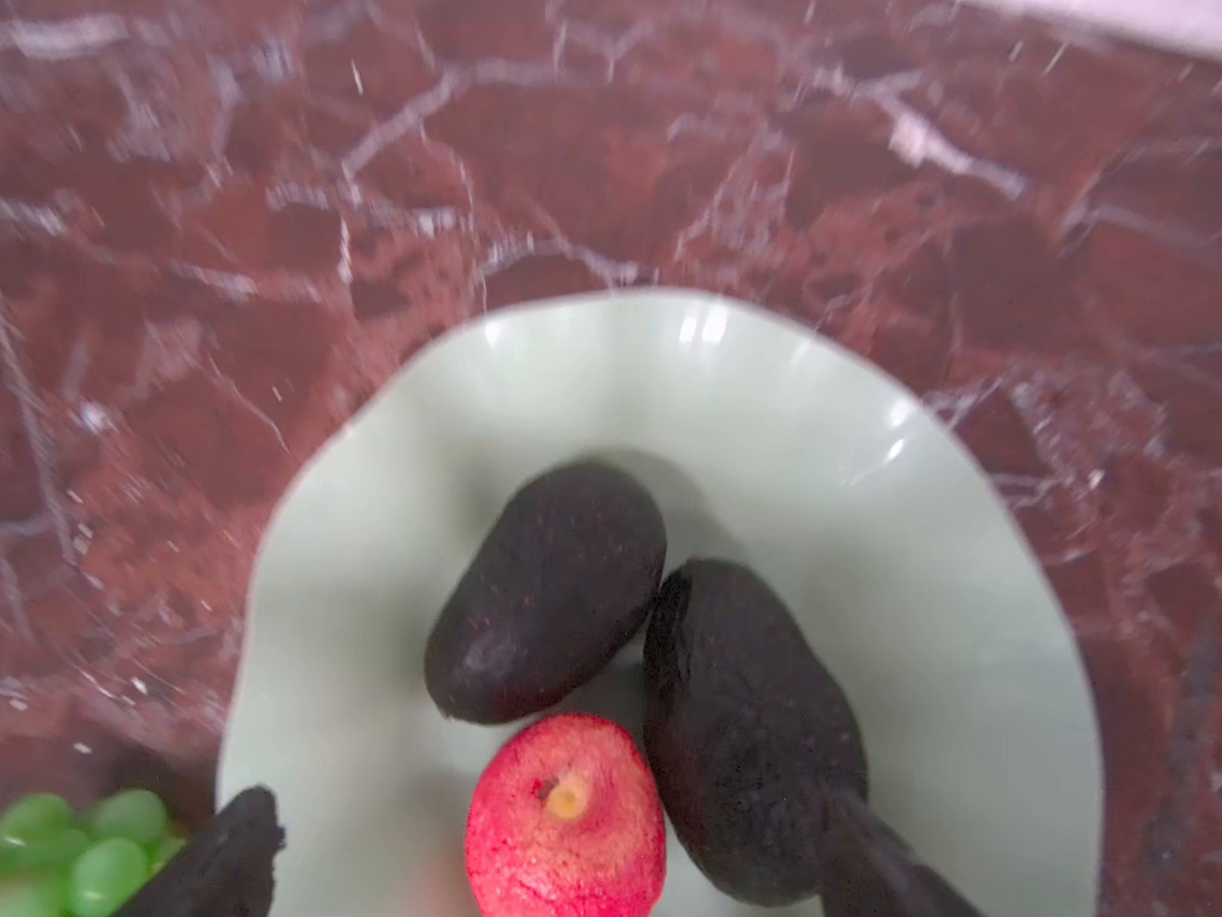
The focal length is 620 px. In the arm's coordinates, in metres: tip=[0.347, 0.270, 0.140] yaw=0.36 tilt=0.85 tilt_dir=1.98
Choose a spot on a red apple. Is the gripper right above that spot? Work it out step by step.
Red apple: at (565, 839)
Spot straight below the gripper: (545, 779)
Error right in the picture ≈ 0.005 m
Error up in the picture ≈ -0.013 m
Picture right, in the arm's axes = (cos(yaw), sin(yaw)) = (cos(0.36), sin(0.36)) = (0.936, 0.352)
Picture up, in the arm's axes = (-sin(yaw), cos(yaw)) = (-0.352, 0.936)
Move = error right · picture right + error up · picture up = 0.005 · (0.936, 0.352) + (-0.013) · (-0.352, 0.936) = (0.009, -0.010) m
Goal = tip + move = (0.347, 0.270) + (0.009, -0.010) = (0.356, 0.260) m
Distance to move = √(0.009² + (-0.010)²) = 0.013 m
Lined up (within 0.02 m)? 0.013 < 0.02, so yes
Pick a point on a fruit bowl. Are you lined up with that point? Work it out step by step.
Fruit bowl: at (777, 364)
Spot straight below the gripper: (545, 779)
Error right in the picture ≈ 0.075 m
Error up in the picture ≈ 0.112 m
Picture right, in the arm's axes = (cos(yaw), sin(yaw)) = (cos(0.36), sin(0.36)) = (0.936, 0.352)
Picture up, in the arm's axes = (-sin(yaw), cos(yaw)) = (-0.352, 0.936)
Move = error right · picture right + error up · picture up = 0.075 · (0.936, 0.352) + 0.112 · (-0.352, 0.936) = (0.031, 0.131) m
Goal = tip + move = (0.347, 0.270) + (0.031, 0.131) = (0.378, 0.401) m
Distance to move = √(0.031² + 0.131²) = 0.135 m
Lined up (within 0.02 m)? 0.135 ≥ 0.02, so no
